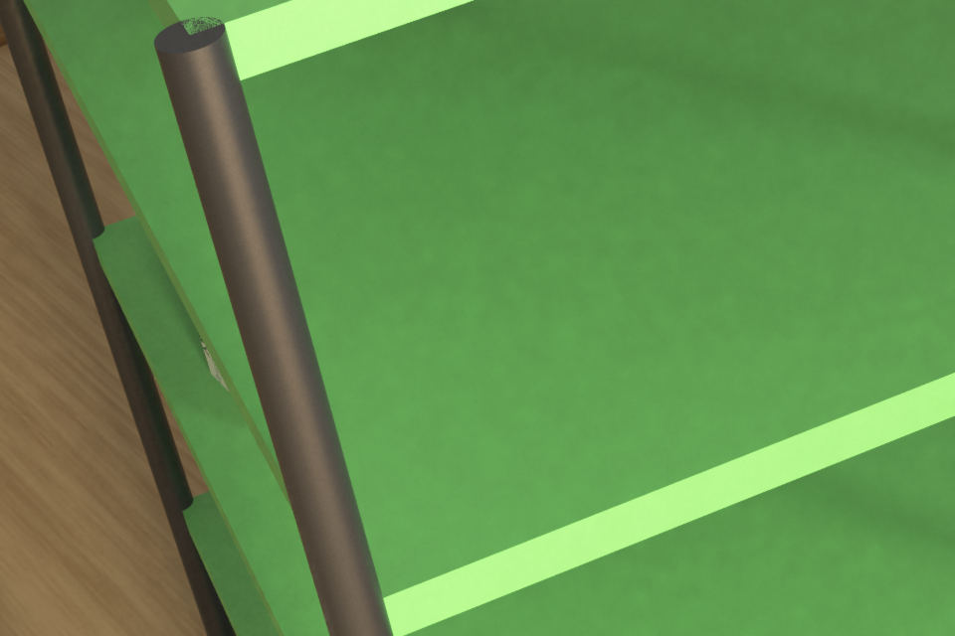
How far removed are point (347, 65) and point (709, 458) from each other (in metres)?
0.232

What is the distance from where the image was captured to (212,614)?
1.047 m

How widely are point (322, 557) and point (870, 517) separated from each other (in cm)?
27.0

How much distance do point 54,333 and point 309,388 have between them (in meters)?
0.993

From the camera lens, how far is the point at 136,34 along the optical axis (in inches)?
29.72

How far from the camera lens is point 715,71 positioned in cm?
66.8

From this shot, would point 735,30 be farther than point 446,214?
Yes

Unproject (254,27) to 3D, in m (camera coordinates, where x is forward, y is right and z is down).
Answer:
(0.432, -0.041, -0.053)

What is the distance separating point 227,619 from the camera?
105.2 cm

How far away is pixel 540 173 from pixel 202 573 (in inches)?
17.47

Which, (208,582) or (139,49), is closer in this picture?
(139,49)

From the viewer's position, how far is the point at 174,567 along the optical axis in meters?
1.229

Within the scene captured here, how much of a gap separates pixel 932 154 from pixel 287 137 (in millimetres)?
186

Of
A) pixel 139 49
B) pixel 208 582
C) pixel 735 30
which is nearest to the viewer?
pixel 735 30

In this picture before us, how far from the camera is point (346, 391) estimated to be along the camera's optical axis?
574 mm

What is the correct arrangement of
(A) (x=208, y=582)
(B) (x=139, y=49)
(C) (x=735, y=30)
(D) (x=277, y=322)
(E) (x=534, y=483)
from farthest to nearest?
(A) (x=208, y=582)
(B) (x=139, y=49)
(C) (x=735, y=30)
(E) (x=534, y=483)
(D) (x=277, y=322)

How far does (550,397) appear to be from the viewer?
0.556 meters

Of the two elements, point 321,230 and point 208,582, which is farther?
point 208,582

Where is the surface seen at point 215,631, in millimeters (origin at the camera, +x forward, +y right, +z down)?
(1052, -117, 140)

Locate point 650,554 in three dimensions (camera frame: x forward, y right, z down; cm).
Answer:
(72.0, 5.2, 7.2)

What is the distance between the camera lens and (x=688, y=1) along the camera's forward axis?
704mm

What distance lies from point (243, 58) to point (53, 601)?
83.3cm

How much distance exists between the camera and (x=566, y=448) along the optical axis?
1.769 ft
